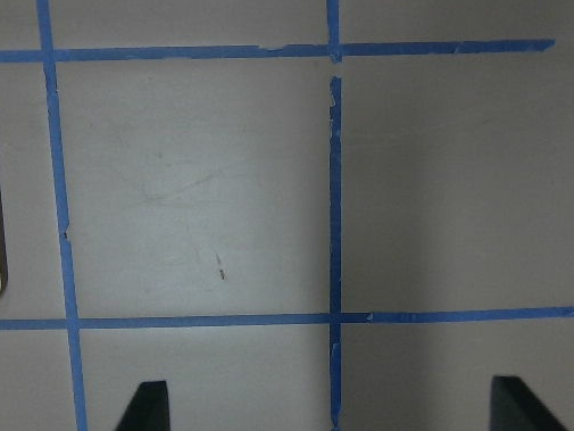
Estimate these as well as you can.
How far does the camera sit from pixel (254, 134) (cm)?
approximately 45.9cm
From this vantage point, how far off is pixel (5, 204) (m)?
approximately 0.475m
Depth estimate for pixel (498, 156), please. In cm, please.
approximately 46.3cm
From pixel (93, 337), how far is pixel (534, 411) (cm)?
approximately 46.3cm
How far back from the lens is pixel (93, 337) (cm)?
approximately 50.9cm
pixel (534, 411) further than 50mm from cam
yes
